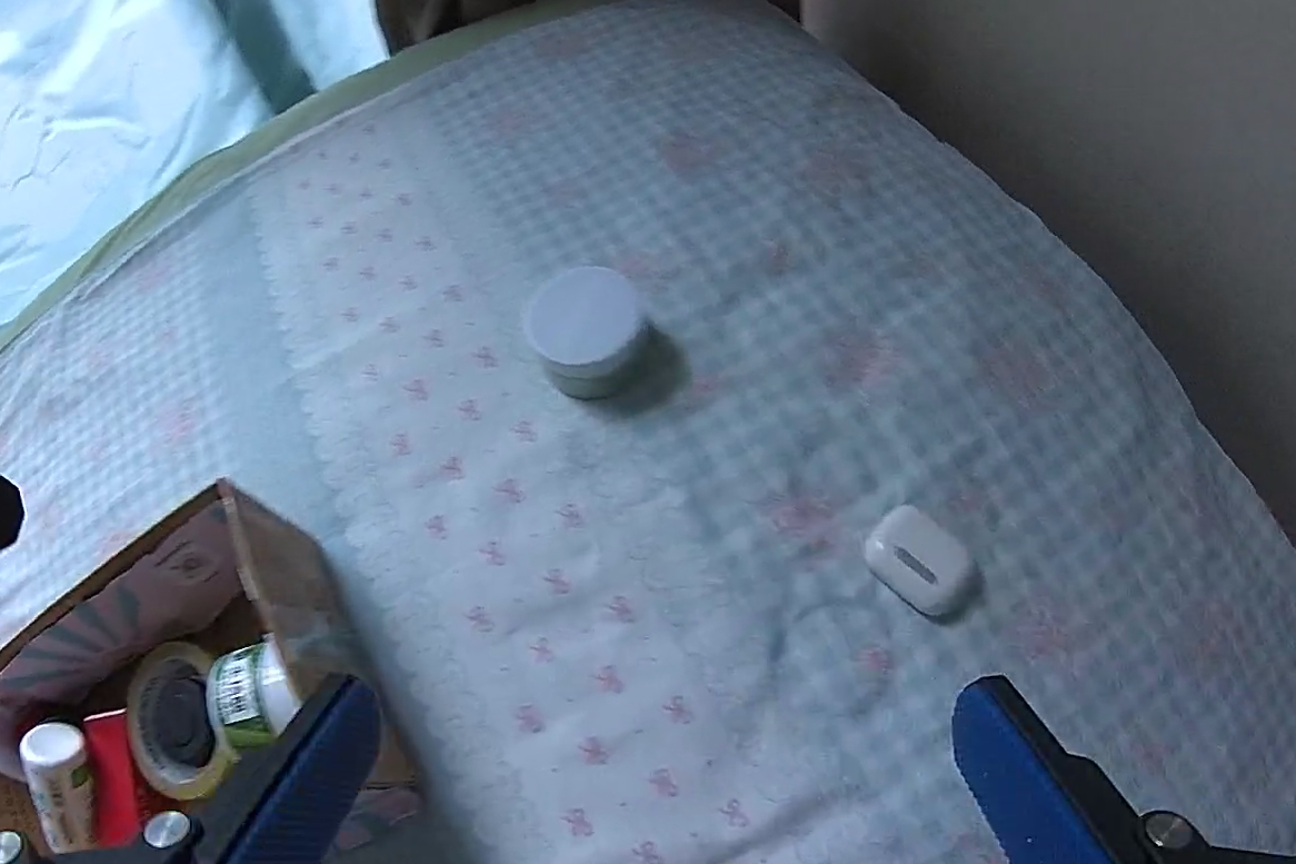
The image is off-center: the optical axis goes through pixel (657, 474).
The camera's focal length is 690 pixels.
[request] Find the tape roll in the camera frame (x right, y down, z forward) and report its coordinates in centimeters.
[reply] (-28.1, 13.2, 30.2)
[request] From the gripper camera's point of view, where exactly is the red packet? Please answer with x, y, z in centimeters using the axes x right, y down, z forward.
[reply] (-34.2, 17.7, 29.3)
